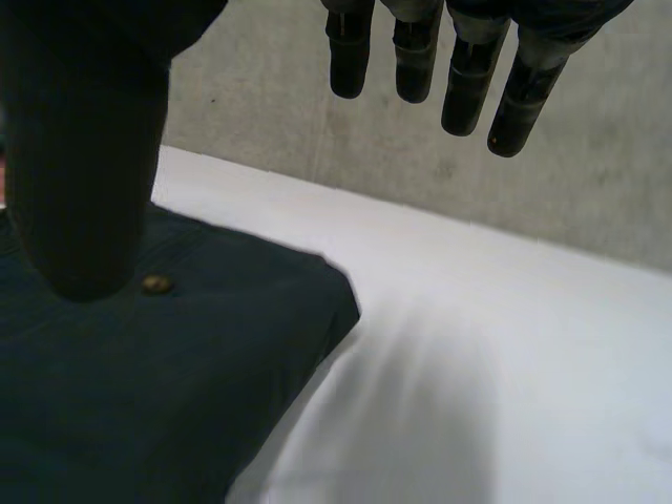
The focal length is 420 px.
From this vantage point, how far off is the point at (326,305)?
A) 15 cm
B) 44 cm
C) 25 cm

C) 25 cm

How far does the camera sit from the point at (608,227)?
A) 56 cm
B) 246 cm
C) 117 cm
D) 516 cm

A) 56 cm

Looking at this photo, would you say the point at (299,449) is nearer to the camera than the point at (596,223)?
A) No
B) Yes

B) Yes

